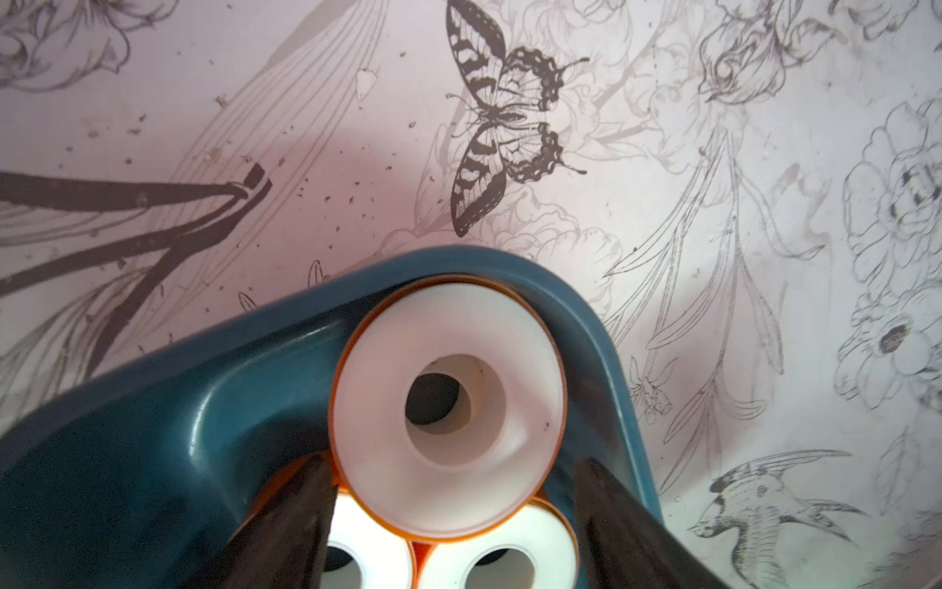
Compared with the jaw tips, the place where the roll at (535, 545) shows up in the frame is lower.
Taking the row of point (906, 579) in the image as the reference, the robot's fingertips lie above it.
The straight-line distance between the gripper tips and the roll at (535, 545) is 7 cm.
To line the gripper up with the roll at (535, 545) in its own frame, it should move 3 cm to the right and 6 cm down.
